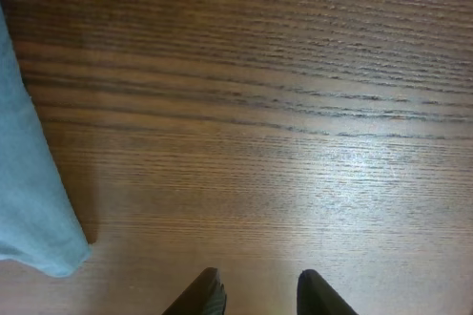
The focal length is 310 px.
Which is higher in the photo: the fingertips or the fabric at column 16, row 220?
the fabric at column 16, row 220
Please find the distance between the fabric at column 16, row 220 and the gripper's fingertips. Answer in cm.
13.9
